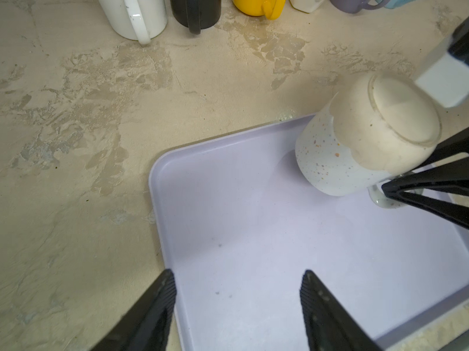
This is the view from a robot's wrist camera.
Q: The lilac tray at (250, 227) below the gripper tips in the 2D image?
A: no
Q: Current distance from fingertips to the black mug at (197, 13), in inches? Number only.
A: 11.5
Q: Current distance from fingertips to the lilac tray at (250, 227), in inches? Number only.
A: 5.7
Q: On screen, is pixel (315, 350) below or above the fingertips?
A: below
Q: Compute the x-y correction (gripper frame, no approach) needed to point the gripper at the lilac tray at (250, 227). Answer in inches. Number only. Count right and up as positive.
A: [0.6, -3.0]
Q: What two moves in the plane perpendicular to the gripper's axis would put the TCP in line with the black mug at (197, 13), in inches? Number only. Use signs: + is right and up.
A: [-2.0, 5.6]
